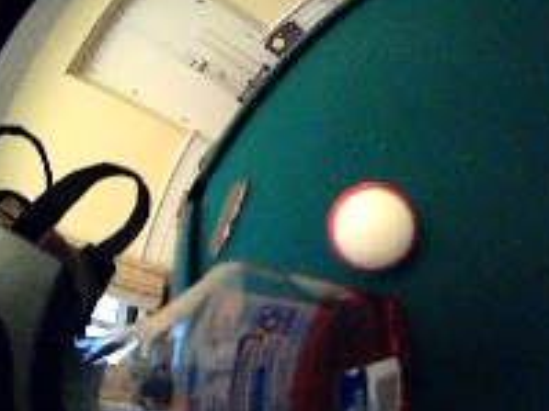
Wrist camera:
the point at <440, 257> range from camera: 11.7 centimetres
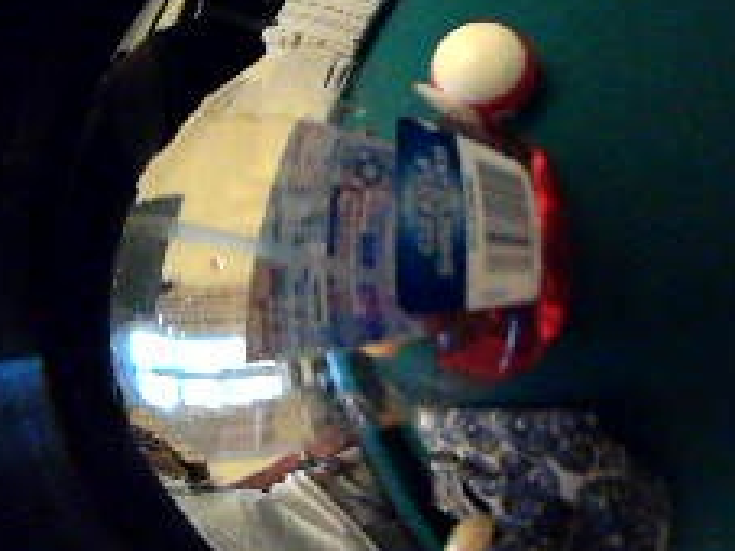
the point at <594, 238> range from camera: 8.3 centimetres
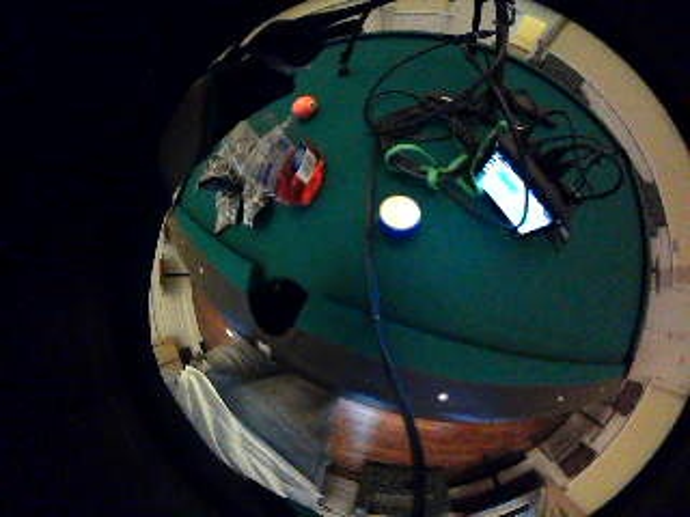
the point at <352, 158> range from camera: 26.0 centimetres
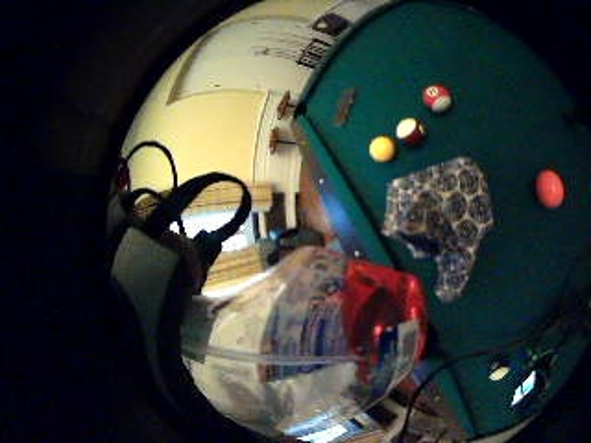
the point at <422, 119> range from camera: 25.4 centimetres
